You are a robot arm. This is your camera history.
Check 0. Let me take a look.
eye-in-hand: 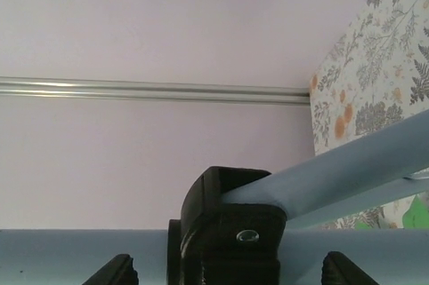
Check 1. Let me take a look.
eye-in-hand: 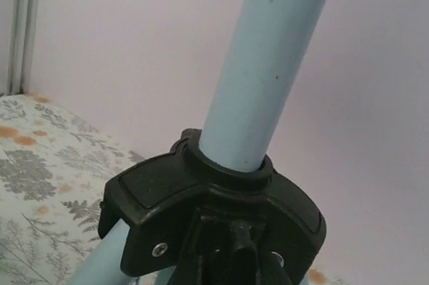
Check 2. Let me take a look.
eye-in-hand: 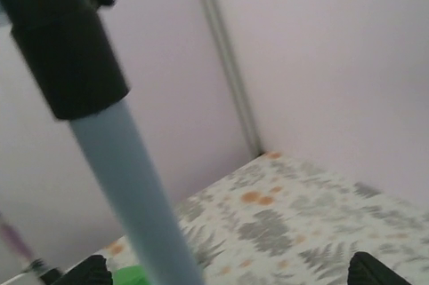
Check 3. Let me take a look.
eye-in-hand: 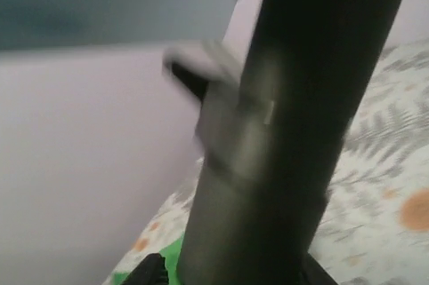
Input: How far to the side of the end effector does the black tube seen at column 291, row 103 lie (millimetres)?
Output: Right 11 millimetres
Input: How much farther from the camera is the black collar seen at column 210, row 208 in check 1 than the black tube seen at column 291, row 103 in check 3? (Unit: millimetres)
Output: 21 millimetres
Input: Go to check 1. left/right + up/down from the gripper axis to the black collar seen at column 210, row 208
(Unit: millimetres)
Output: Left 6 millimetres; up 16 millimetres
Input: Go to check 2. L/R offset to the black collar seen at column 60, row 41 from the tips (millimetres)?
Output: Left 45 millimetres
